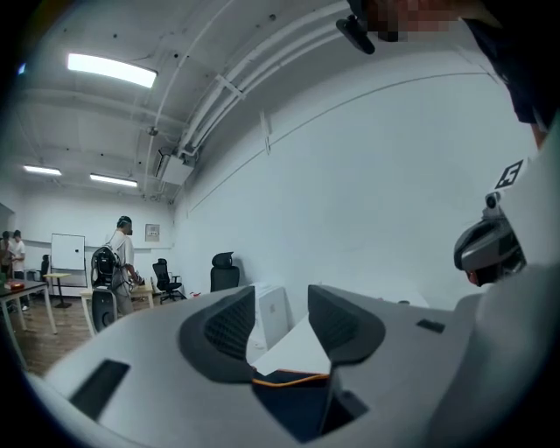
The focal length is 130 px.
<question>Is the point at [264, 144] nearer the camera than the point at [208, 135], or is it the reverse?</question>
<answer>point at [264, 144]</answer>
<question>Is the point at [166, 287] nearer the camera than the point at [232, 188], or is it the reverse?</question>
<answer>point at [232, 188]</answer>
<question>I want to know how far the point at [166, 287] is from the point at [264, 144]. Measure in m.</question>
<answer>3.82</answer>
